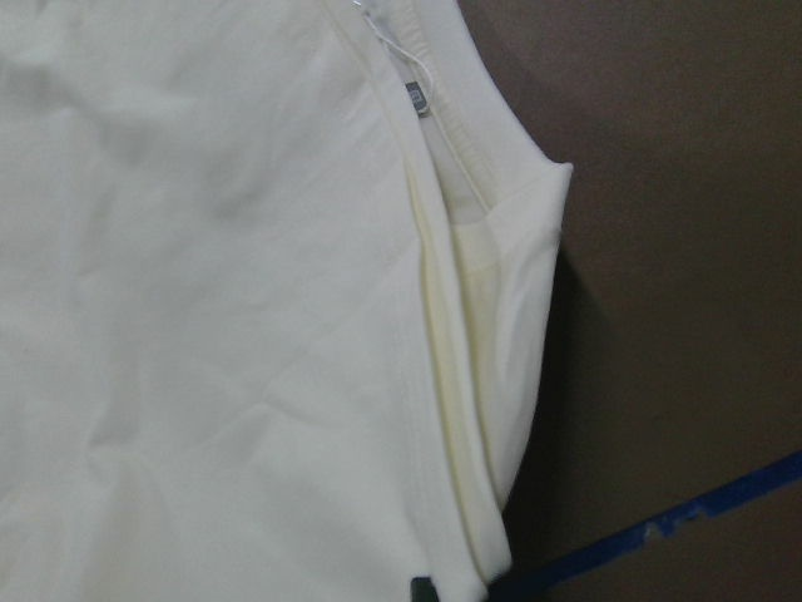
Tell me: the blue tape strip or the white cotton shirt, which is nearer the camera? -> blue tape strip
